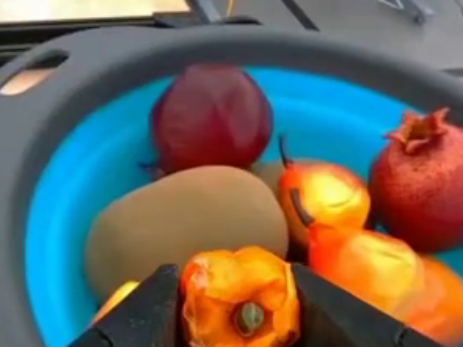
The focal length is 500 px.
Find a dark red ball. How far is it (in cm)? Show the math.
Location: (214, 116)
Edge pixels: (152, 122), (272, 116)
Apparent size = sqrt((272 - 152)**2 + (122 - 116)**2) = 120 px
Physical size ~ 4.4 cm
Depth = focal length * physical size / apparent size = 500 * 4.4 / 120 = 18.3 cm
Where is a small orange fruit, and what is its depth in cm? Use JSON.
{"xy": [236, 324], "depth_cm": 9.0}
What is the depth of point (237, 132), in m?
0.175
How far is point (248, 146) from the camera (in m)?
0.177
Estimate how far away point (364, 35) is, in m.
2.327
